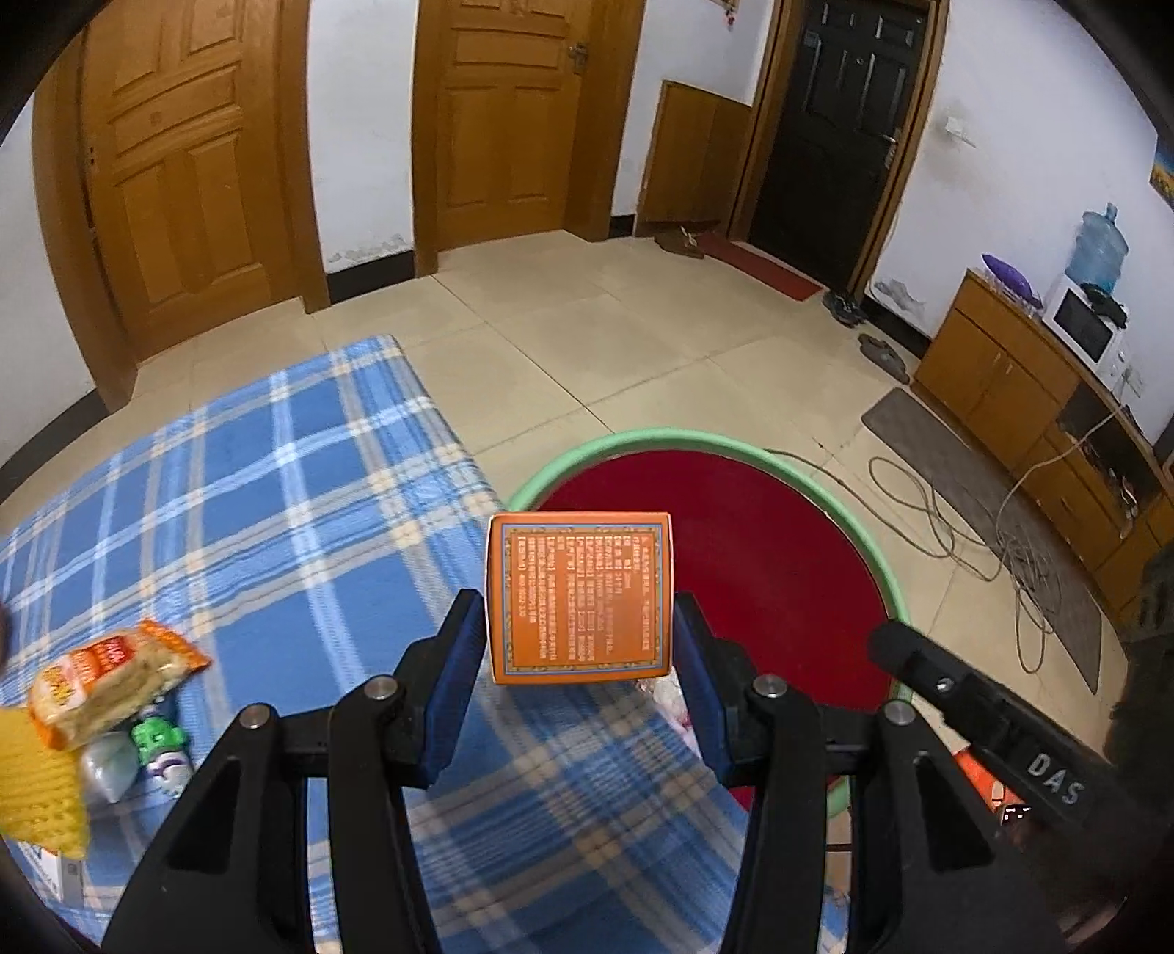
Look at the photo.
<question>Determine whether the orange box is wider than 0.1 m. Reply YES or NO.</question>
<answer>NO.</answer>
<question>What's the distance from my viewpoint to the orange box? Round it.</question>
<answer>Along the camera's viewing axis, the orange box is 0.11 m out.</answer>
